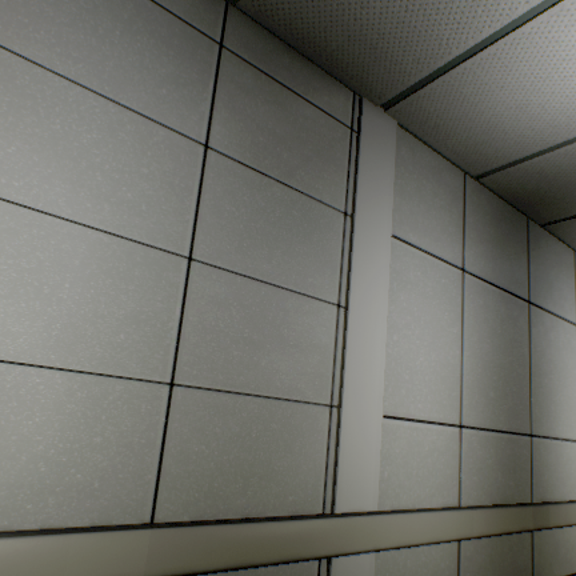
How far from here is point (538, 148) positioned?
111 inches

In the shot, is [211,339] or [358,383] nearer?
[211,339]

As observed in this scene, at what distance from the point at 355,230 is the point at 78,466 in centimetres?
166

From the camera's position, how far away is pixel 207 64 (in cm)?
187

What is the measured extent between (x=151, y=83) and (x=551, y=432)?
3.62 metres

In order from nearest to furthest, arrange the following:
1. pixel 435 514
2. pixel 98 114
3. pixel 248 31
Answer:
pixel 98 114
pixel 248 31
pixel 435 514

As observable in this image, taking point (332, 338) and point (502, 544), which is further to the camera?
point (502, 544)

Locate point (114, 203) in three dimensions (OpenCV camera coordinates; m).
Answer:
(-0.62, -0.29, 1.49)

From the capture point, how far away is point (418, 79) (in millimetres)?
2344

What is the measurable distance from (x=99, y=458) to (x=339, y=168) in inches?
69.3

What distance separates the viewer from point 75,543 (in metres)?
1.17

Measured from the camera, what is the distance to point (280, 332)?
187 cm

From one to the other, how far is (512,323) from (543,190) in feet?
3.12

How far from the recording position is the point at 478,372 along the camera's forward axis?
9.37 feet

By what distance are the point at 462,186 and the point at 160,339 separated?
2.42 metres

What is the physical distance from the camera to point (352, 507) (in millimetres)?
1931

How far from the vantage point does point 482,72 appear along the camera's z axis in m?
2.29

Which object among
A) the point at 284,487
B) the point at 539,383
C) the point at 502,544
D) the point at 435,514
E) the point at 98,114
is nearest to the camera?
the point at 98,114

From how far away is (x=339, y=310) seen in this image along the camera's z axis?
2125 millimetres

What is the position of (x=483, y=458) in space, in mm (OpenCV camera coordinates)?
(1231, 1093, 2743)

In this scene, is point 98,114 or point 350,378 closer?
point 98,114

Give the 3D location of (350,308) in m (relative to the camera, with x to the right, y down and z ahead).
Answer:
(0.30, 0.11, 2.14)

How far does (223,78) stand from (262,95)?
0.20m
